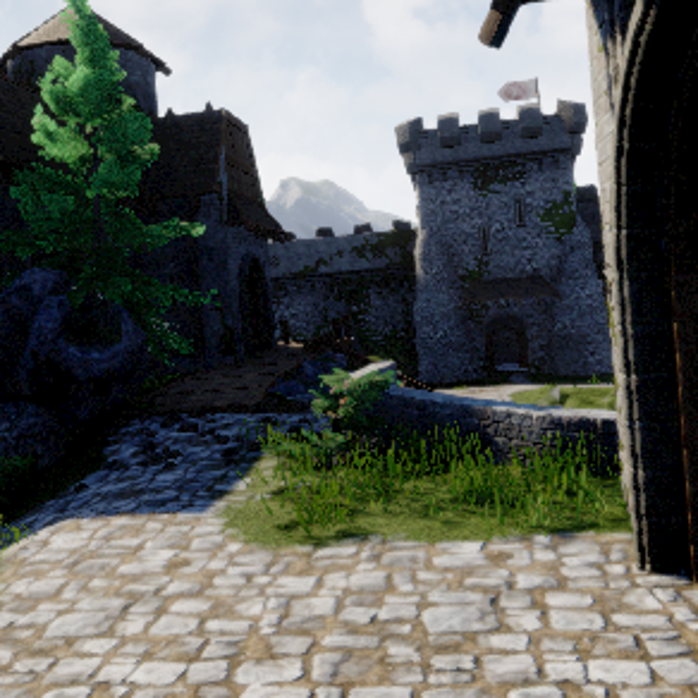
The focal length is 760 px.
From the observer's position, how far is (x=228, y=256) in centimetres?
2607

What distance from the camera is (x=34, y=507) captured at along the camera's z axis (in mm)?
11318

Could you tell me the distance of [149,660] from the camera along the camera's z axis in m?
5.08

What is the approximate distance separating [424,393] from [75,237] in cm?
850

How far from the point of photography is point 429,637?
5127 millimetres

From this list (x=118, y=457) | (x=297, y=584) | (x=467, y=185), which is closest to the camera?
(x=297, y=584)

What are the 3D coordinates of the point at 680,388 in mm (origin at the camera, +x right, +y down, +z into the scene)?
(2332, 260, 5535)

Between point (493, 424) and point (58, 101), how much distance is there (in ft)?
41.2

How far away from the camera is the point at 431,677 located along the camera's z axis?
4.62m

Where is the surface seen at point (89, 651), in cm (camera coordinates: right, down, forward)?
(-178, 205, 529)

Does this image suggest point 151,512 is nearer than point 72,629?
No

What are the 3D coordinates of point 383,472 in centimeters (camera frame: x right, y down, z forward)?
(38, 137, 880)

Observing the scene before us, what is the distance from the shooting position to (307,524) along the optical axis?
7.80 meters

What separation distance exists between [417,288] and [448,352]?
15.7 feet

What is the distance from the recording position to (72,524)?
8358 millimetres

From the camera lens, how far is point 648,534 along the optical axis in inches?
231

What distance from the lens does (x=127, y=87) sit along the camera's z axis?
27409 mm

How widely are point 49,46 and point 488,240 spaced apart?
30.8 m

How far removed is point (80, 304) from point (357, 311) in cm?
3898

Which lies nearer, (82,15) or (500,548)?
(500,548)

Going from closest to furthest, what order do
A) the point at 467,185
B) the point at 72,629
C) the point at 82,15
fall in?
the point at 72,629
the point at 82,15
the point at 467,185

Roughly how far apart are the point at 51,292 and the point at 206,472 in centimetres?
660

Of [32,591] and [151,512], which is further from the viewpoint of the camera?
[151,512]
